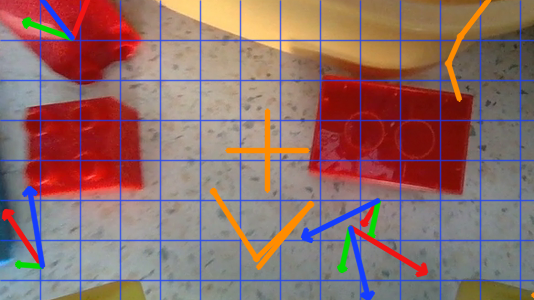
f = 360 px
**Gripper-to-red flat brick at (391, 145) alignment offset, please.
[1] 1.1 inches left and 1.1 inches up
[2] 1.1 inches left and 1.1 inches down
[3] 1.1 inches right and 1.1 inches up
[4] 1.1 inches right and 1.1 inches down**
3

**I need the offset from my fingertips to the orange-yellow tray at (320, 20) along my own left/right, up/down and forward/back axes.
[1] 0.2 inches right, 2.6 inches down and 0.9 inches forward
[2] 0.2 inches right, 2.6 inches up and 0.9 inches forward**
2

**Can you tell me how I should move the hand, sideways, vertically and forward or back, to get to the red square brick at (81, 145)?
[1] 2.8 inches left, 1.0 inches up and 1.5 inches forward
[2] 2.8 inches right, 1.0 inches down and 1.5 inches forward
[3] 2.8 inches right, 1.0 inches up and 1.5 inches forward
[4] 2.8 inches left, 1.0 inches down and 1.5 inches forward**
1

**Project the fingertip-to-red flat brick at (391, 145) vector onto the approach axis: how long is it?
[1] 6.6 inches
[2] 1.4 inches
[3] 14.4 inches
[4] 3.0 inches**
2

